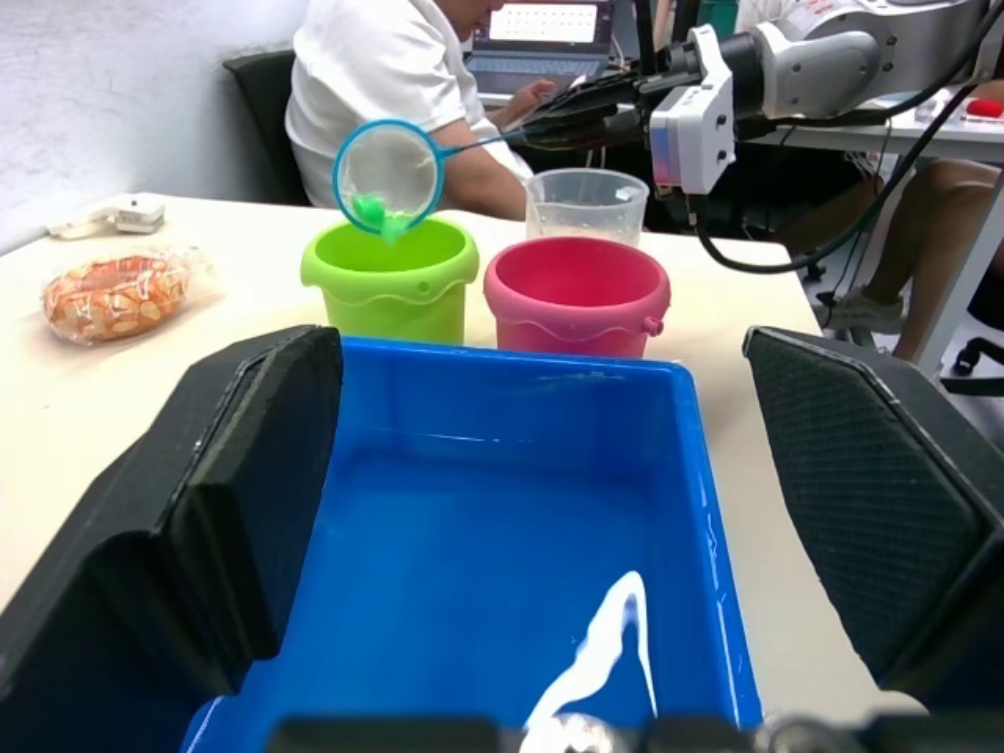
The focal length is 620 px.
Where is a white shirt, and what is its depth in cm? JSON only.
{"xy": [374, 58], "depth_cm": 80.4}
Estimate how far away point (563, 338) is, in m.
0.32
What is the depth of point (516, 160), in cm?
87.6
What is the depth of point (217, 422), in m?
0.06
